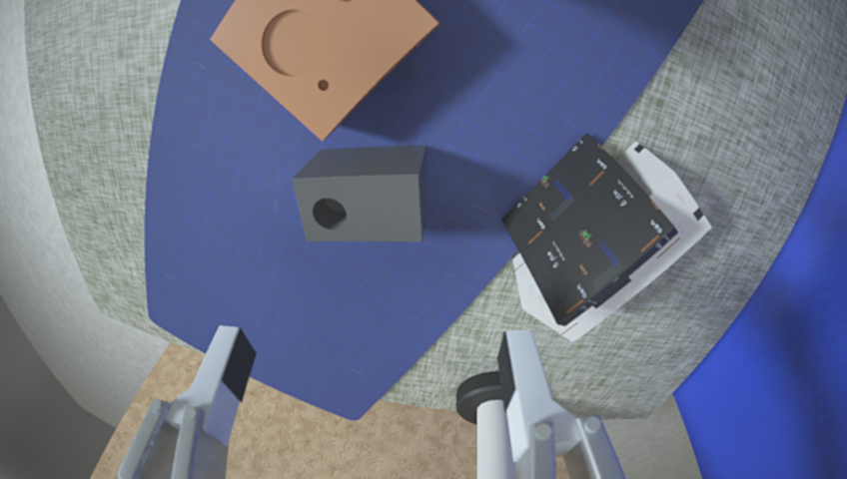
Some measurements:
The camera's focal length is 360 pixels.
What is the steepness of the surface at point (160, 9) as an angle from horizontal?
0°
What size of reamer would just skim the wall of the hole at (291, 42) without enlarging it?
4.0 cm
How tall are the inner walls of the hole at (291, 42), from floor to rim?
0.3 cm
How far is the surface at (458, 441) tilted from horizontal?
90°
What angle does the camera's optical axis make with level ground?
57°
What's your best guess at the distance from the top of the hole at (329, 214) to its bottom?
2.3 cm
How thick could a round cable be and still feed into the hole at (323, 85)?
0.7 cm
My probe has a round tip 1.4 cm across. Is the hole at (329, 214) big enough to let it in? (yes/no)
Yes
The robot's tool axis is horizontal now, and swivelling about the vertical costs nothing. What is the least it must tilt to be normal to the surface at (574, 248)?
23°
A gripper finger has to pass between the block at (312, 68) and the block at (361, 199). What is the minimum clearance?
1.6 cm
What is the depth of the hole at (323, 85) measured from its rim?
0.6 cm
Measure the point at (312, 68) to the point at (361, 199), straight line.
8.2 cm
